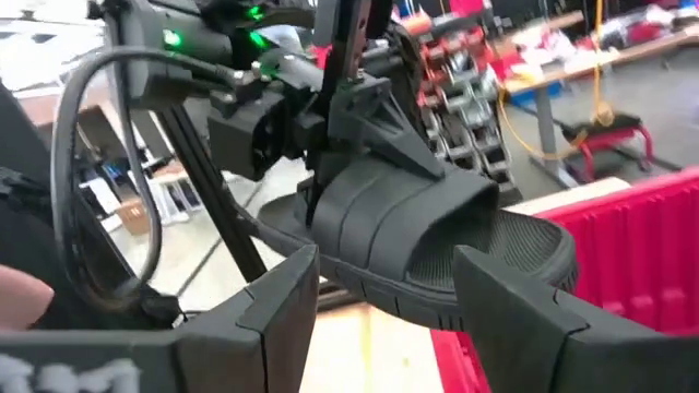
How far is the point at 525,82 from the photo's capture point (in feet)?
6.345

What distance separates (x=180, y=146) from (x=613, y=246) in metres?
0.585

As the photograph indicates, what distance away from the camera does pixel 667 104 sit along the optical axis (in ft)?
8.459

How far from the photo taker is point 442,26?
1869 mm

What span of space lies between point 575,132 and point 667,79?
175.5 centimetres

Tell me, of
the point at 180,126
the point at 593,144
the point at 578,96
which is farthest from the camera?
the point at 578,96

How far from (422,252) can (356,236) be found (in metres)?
0.037

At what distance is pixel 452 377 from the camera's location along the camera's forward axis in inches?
9.78

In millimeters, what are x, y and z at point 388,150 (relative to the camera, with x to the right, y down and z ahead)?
(23, -30, 222)

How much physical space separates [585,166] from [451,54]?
1.108 metres

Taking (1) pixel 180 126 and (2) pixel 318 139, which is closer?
(2) pixel 318 139

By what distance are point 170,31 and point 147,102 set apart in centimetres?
4.6

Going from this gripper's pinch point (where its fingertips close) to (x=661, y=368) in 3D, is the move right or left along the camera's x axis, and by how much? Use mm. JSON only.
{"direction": "right", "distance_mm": 27}

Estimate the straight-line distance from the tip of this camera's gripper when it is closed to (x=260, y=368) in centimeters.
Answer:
5.8

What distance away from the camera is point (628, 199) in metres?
0.358

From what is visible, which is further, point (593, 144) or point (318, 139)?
point (593, 144)

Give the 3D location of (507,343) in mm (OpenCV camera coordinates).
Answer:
(34, 31, 75)

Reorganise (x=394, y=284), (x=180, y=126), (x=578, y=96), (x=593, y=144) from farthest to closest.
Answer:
1. (x=578, y=96)
2. (x=593, y=144)
3. (x=180, y=126)
4. (x=394, y=284)

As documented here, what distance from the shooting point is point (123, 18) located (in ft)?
0.702

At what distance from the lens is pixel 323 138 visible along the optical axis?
24.3 centimetres

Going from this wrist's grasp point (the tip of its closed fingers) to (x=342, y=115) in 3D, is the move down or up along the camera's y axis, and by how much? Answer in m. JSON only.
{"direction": "up", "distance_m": 0.071}

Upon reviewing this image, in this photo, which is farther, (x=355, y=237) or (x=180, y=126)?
(x=180, y=126)

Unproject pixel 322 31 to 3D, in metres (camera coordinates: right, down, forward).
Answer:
(-0.016, -0.095, 0.200)

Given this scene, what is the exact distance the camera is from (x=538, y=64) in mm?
2057

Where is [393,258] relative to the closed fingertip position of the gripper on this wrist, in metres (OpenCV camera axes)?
(0.011, 0.012, 0.072)

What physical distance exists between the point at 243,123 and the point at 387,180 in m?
0.092

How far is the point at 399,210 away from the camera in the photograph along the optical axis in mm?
195
